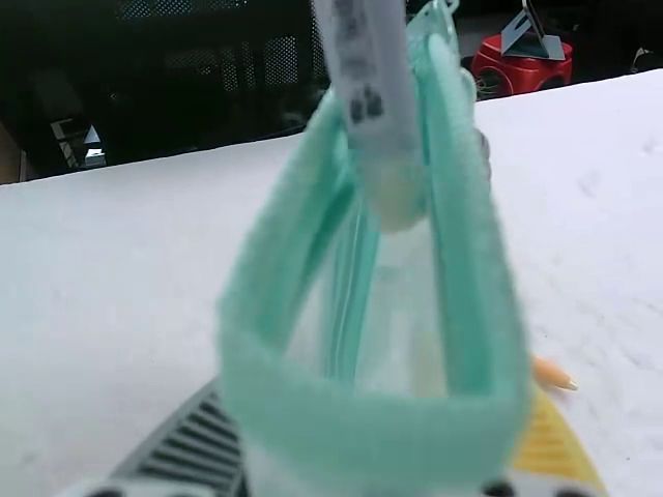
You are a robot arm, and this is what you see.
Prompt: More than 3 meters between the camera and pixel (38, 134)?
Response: no

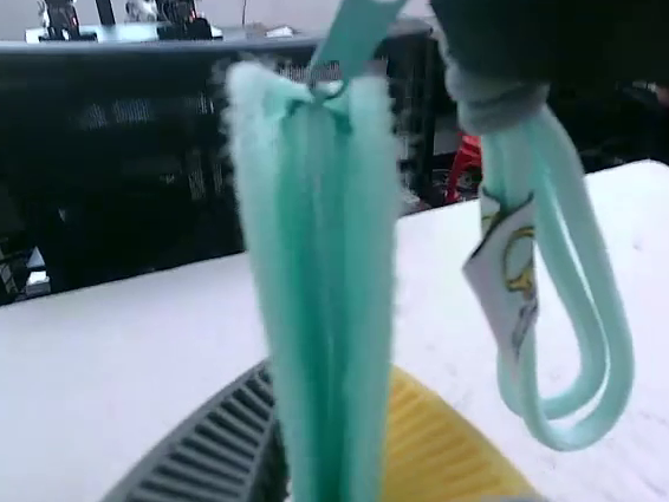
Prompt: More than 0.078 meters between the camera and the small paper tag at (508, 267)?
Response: yes

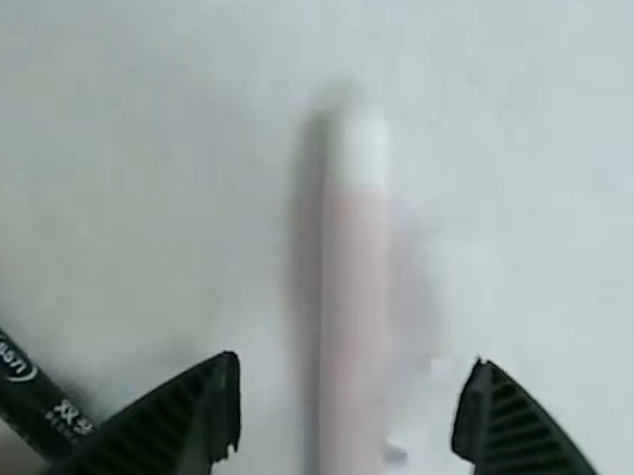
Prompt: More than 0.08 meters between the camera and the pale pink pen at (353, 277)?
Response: yes

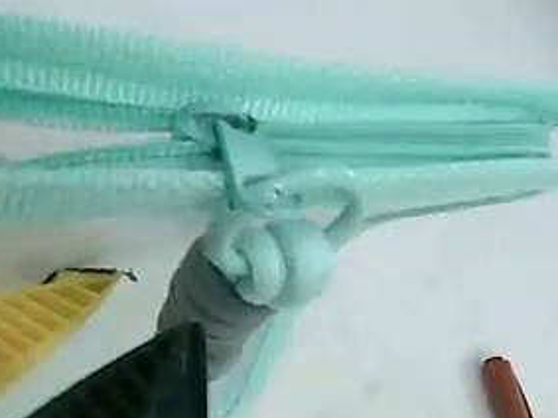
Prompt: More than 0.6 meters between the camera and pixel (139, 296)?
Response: no

